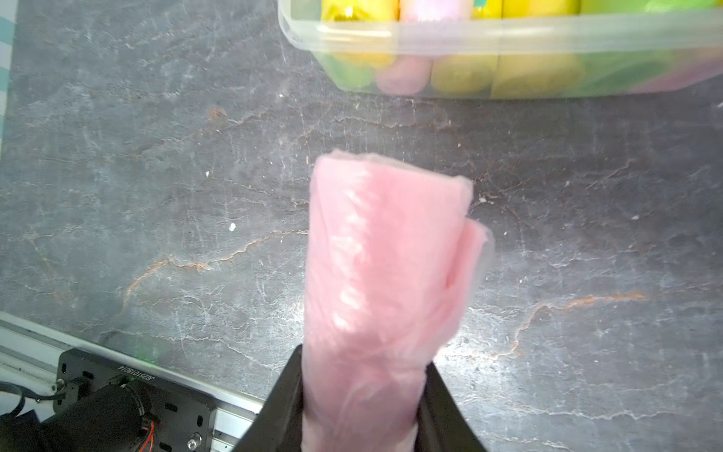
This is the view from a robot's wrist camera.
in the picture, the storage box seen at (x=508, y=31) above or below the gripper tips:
above
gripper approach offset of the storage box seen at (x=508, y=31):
10 cm
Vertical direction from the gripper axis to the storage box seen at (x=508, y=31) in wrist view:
up
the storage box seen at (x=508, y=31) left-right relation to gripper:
right
